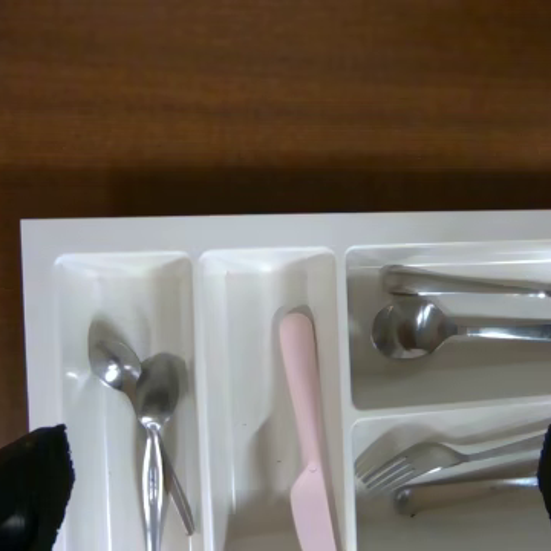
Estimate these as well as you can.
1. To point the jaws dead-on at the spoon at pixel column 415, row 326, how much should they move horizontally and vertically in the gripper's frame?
Right by 7.0 centimetres; down by 10.2 centimetres.
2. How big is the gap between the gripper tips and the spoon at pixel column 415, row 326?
24.3 centimetres.
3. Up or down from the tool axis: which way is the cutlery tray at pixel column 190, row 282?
Down.
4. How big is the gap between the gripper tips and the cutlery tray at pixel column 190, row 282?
20.9 centimetres.
